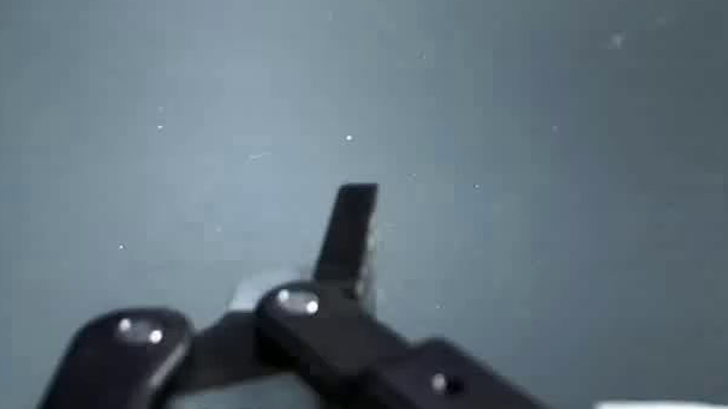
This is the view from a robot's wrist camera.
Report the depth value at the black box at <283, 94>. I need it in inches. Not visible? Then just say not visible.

not visible

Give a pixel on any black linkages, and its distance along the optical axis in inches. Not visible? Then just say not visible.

<442, 392>, 3.6 inches

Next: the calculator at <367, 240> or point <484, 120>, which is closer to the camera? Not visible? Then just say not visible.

not visible

